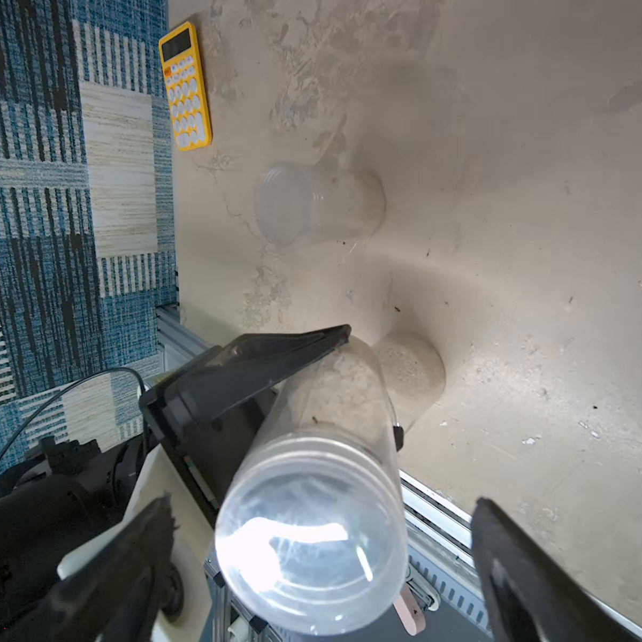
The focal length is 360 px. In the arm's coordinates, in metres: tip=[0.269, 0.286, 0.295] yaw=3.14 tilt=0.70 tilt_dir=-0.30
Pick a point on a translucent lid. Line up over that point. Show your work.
Translucent lid: pixel (308, 531)
Spot straight below the gripper: (329, 519)
Gap right in the picture ≈ -0.005 m
Gap up in the picture ≈ -0.004 m
Picture right, in the arm's axes = (cos(yaw), sin(yaw)) = (cos(3.14), sin(3.14)) = (-1.000, 0.002)
Picture up, in the arm's axes = (-sin(yaw), cos(yaw)) = (-0.002, -1.000)
Move = gap right × picture right + gap up × picture up = -0.005 × (-1.000, 0.002) + (-0.004) × (-0.002, -1.000) = (0.005, 0.004) m
Goal = tip + move = (0.269, 0.286) + (0.005, 0.004) = (0.274, 0.290) m
Distance to move = √(0.005² + 0.004²) = 0.006 m
Lined up before moving (within 0.02 m)? 0.006 < 0.02, so yes
